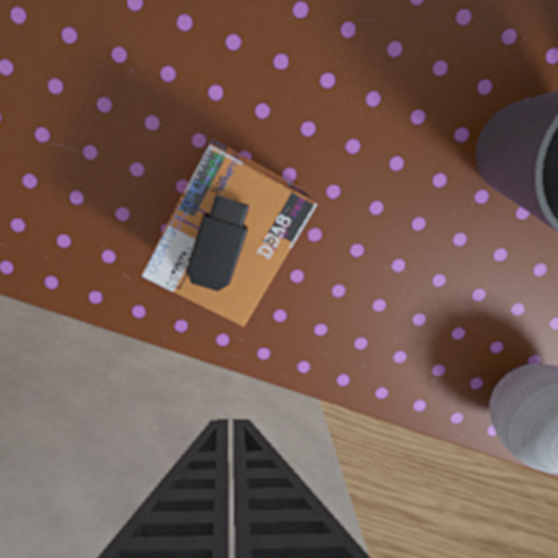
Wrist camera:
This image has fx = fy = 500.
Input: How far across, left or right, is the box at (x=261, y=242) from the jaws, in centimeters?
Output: Right 1.8 centimeters.
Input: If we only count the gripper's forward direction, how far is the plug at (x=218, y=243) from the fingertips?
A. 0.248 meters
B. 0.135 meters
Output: B.
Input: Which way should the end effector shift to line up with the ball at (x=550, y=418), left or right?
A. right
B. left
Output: A.
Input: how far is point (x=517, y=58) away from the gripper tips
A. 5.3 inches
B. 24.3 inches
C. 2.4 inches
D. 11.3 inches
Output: D.
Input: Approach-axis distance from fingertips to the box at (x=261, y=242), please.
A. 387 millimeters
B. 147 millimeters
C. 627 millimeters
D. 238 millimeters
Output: B.
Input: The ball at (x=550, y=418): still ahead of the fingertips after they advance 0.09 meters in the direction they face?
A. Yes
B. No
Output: A.
